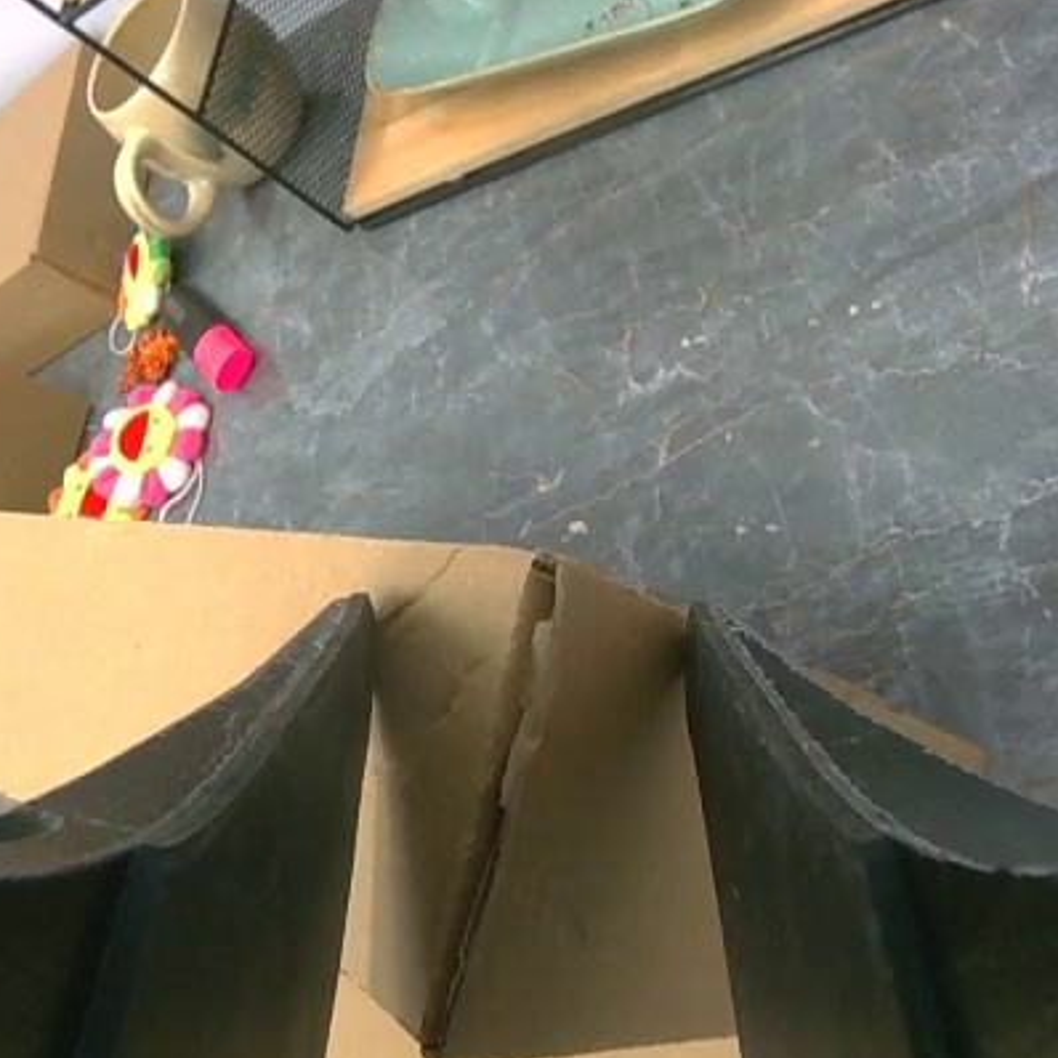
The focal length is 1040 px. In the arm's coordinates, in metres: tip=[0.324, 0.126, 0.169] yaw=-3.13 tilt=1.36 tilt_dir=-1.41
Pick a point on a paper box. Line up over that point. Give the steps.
Paper box: pixel (532, 918)
Where the gripper would land: (535, 625)
Offset right in the picture ≈ 0.006 m
Offset up in the picture ≈ -0.039 m
Picture right, in the arm's axes = (cos(yaw), sin(yaw)) = (cos(-3.13), sin(-3.13)) = (-1.000, -0.012)
Picture up, in the arm's axes = (-sin(yaw), cos(yaw)) = (0.012, -1.000)
Move = offset right × picture right + offset up × picture up = 0.006 × (-1.000, -0.012) + (-0.039) × (0.012, -1.000) = (-0.006, 0.039) m
Goal = tip + move = (0.324, 0.126) + (-0.006, 0.039) = (0.318, 0.165) m
Length of the move = √((-0.006)² + 0.039²) = 0.039 m
Already lined up (within 0.02 m)? 0.039 ≥ 0.02, so no
